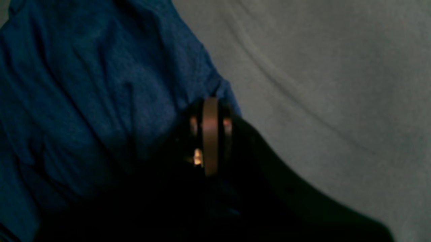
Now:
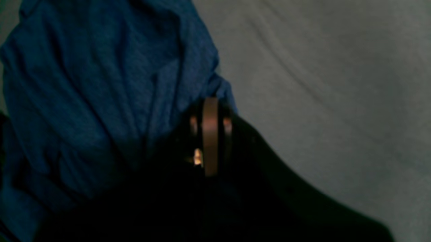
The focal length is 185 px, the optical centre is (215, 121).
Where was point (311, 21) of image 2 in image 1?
[274, 19]
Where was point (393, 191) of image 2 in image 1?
[344, 172]
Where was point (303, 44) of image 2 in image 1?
[267, 41]
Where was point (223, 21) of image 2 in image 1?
[197, 19]
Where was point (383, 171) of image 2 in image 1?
[336, 155]
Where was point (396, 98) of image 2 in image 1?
[346, 89]
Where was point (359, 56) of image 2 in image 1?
[316, 52]
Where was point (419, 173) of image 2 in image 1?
[366, 156]
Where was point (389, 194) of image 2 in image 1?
[341, 175]
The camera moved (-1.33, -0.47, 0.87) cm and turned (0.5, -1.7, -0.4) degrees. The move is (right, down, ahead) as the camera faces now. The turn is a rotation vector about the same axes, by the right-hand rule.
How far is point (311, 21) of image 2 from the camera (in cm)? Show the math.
Match in image 1: (274, 19)
Lens distortion: small
Without the rotation = (274, 19) rotated by (-0.5, 1.7, 0.4) degrees = (281, 21)
Disparity in x = 281 - 311 = -30 px
Pixels from centre = 281 - 215 = 66 px
Depth = (focal length * move right - pixels from centre * move ahead) / disparity = (185 * (-1.33) - 66 * 0.87) / (-30) = (-246.05 - 57.42) / (-30) = -303.47 / (-30) = 10.1 cm
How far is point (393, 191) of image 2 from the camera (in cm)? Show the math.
Match in image 1: (344, 172)
Lens distortion: small
Without the rotation = (344, 172) rotated by (-0.5, 1.7, 0.4) degrees = (352, 176)
Disparity in x = 352 - 393 = -41 px
Pixels from centre = 352 - 215 = 137 px
Depth = (focal length * move right - pixels from centre * move ahead) / disparity = (185 * (-1.33) - 137 * 0.87) / (-41) = (-246.05 - 119.19) / (-41) = -365.24 / (-41) = 8.9 cm
